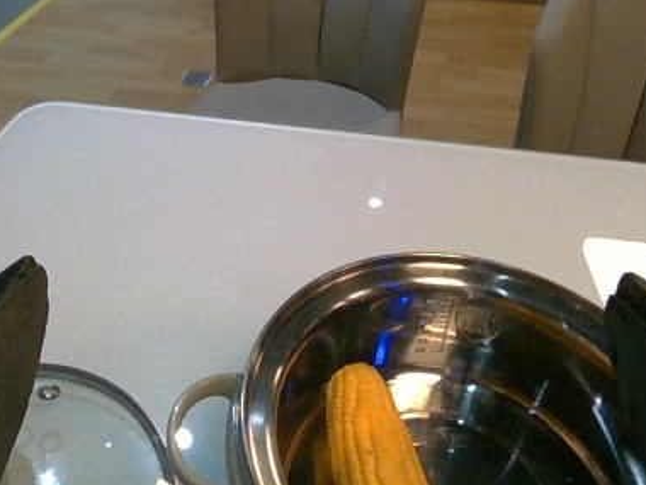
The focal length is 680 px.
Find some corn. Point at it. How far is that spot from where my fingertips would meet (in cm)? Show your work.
Where the fingertips would meet: pixel (321, 287), depth ~ 10.2 cm
Corn: pixel (379, 463), depth ~ 32.3 cm
Ahead = object depth - fingertip depth = 32.3 - 10.2 = 22.1 cm
Right of the fingertips ~ 4.8 cm
Down from the fingertips ~ 13.1 cm
Total distance = sqrt(ahead**2 + right**2 + down**2) = sqrt(22.1**2 + 4.8**2 + 13.1**2) = 26.1 cm
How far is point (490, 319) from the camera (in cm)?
41.1
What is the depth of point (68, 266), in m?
0.630
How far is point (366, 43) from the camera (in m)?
1.522
